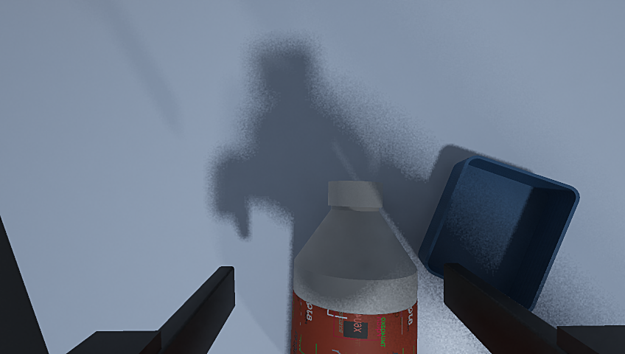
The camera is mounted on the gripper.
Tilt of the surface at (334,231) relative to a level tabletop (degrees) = 41
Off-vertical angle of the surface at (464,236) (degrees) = 90
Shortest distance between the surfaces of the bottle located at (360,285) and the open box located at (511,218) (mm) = 6
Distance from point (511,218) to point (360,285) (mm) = 109
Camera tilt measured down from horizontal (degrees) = 76
